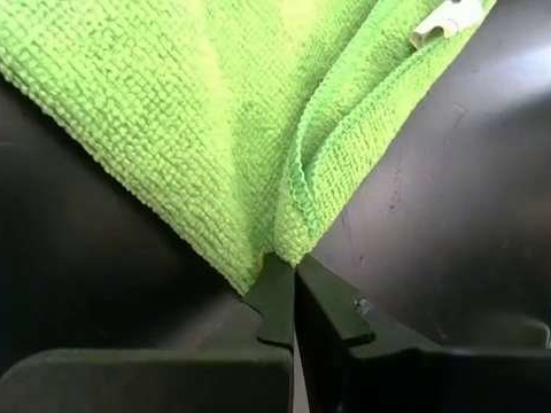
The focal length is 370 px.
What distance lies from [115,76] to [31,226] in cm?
3.7

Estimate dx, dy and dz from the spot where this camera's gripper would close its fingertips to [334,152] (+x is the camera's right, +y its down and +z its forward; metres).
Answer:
(0.015, -0.037, 0.006)

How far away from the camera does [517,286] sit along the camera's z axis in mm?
253

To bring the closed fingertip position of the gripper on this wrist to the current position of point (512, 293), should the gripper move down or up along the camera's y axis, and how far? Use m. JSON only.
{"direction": "down", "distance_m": 0.036}

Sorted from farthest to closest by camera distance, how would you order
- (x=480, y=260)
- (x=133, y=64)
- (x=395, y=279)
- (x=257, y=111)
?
(x=480, y=260), (x=395, y=279), (x=257, y=111), (x=133, y=64)

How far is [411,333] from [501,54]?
0.224 metres

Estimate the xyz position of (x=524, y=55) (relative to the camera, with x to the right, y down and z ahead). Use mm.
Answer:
(160, -97, 248)

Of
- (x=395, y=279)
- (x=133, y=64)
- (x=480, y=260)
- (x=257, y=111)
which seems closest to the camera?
(x=133, y=64)

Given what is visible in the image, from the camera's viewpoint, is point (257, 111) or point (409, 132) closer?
point (257, 111)

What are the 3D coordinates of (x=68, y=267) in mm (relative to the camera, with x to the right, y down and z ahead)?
(-47, 14, 81)

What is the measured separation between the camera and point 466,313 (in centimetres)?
20.8

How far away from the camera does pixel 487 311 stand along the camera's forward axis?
22.5 centimetres

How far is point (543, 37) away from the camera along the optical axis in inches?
10.63

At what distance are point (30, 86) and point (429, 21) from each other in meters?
0.133

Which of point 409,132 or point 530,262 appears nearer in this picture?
point 409,132

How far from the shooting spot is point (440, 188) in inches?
7.28

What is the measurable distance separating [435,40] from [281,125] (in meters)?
0.072

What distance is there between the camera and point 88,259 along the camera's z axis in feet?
0.272

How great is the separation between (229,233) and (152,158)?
0.091 feet

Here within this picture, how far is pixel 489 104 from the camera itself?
218mm

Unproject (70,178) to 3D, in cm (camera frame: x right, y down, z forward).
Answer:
(-4.5, -0.6, 7.9)

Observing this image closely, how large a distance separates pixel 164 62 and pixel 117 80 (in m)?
0.012

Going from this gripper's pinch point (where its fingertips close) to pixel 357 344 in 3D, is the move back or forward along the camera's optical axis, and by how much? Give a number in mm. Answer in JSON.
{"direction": "back", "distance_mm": 51}

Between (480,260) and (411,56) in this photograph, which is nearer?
(411,56)

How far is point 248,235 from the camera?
10.4 cm

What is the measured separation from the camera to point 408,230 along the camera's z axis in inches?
6.62

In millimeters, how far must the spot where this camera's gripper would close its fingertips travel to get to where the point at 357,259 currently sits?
46
